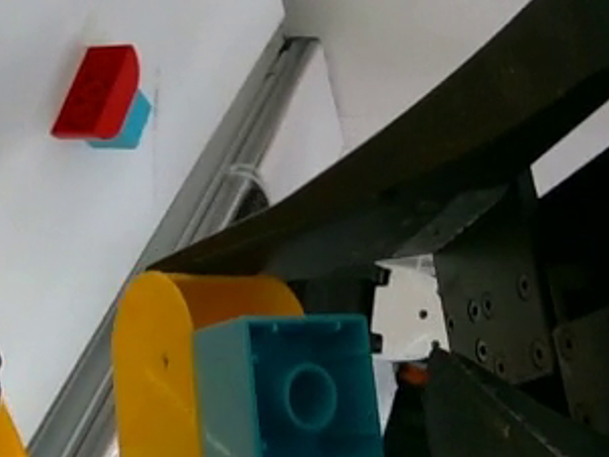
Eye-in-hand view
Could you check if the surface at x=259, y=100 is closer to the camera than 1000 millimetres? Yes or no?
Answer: yes
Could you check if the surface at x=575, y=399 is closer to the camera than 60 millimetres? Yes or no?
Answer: no
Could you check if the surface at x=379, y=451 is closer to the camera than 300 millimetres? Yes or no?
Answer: yes
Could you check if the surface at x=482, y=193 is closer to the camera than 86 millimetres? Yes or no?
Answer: no
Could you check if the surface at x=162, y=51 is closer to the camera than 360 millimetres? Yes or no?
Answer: no
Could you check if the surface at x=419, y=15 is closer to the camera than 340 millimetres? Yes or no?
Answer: no
